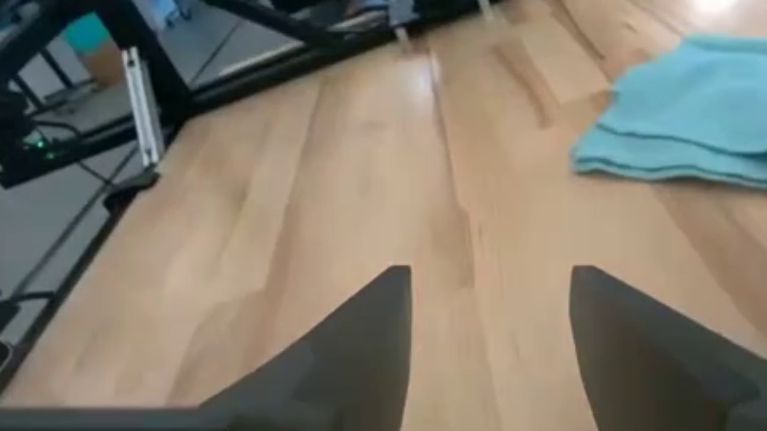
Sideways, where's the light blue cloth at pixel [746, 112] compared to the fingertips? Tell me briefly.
Just about 6.6 in right.
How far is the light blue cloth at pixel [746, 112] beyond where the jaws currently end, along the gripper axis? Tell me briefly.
Around 9.1 in forward.
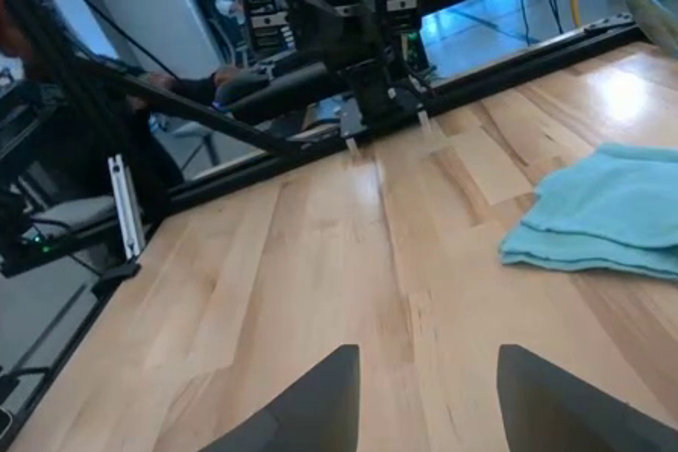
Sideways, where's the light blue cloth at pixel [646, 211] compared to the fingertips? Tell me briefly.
Just about 6.5 in right.
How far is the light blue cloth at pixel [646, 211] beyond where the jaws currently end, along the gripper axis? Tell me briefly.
Around 9.2 in forward.
